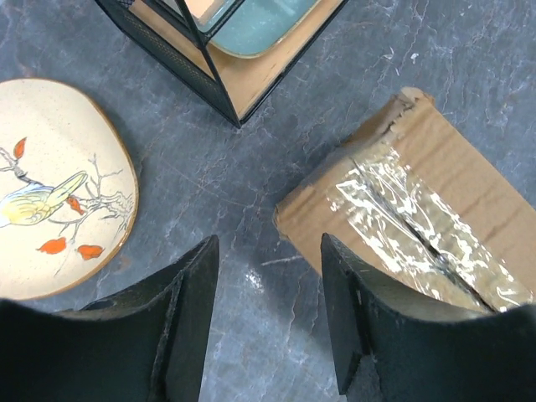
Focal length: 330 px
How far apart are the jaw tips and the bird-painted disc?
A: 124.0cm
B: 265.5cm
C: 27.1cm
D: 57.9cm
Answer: C: 27.1cm
